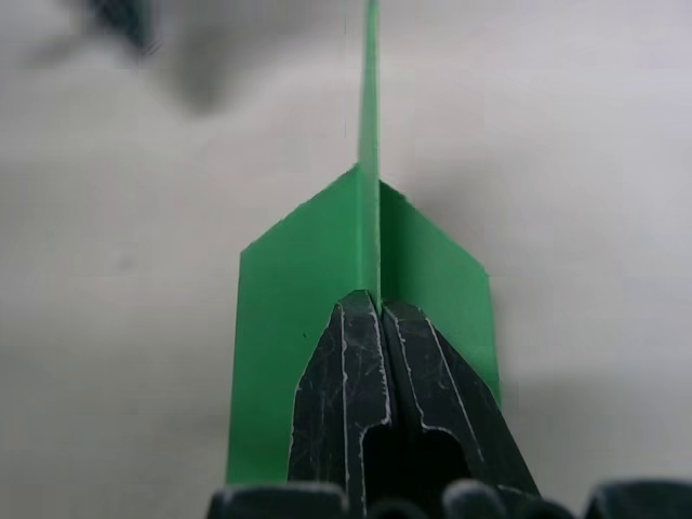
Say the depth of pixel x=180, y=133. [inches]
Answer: That's 6.6 in.
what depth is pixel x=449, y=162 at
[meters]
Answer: I'd estimate 0.160 m.
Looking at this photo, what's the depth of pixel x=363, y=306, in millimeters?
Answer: Around 81 mm.
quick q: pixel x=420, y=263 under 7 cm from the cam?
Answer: nope
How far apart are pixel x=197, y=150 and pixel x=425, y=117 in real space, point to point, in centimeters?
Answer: Looks like 9.1 cm.
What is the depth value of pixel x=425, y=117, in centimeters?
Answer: Roughly 16.8 cm.
